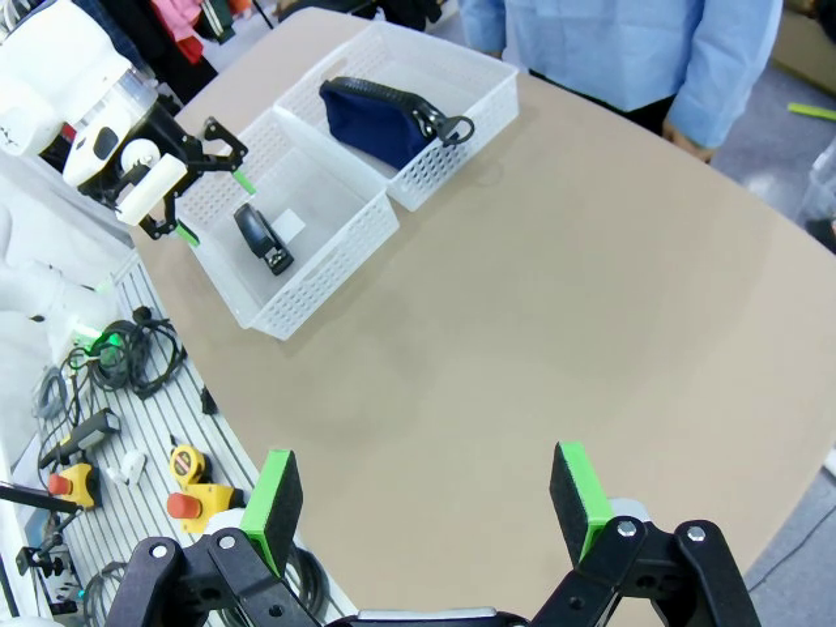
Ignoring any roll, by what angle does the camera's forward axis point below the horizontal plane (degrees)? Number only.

60

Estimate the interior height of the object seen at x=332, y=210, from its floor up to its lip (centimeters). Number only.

7

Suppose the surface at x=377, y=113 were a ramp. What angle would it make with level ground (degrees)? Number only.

81

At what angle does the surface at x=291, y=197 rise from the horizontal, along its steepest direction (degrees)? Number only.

1

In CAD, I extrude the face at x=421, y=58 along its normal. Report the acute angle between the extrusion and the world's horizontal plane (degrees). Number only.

11

